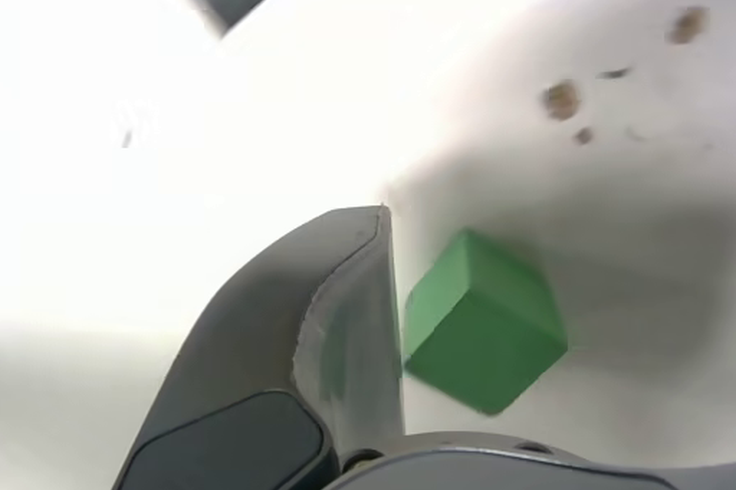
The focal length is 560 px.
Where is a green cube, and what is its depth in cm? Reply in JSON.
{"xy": [485, 334], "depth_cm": 17.6}
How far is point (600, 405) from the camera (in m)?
0.241
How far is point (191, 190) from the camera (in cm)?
20.3
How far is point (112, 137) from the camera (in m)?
0.194
